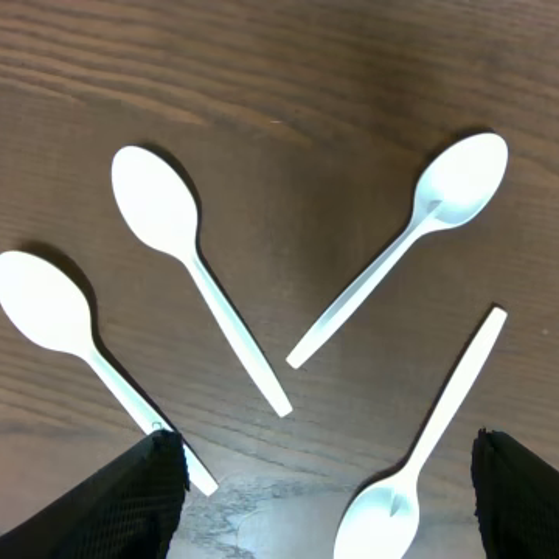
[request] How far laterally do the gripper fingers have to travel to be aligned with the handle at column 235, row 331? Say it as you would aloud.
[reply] Left: forty-eight millimetres.
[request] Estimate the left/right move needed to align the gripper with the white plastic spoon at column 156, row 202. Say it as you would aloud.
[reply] Left: ninety-one millimetres.
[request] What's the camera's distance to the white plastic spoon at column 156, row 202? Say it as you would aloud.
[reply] Two hundred seventy-four millimetres.
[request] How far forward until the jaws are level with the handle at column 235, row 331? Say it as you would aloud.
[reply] One hundred sixty-five millimetres.
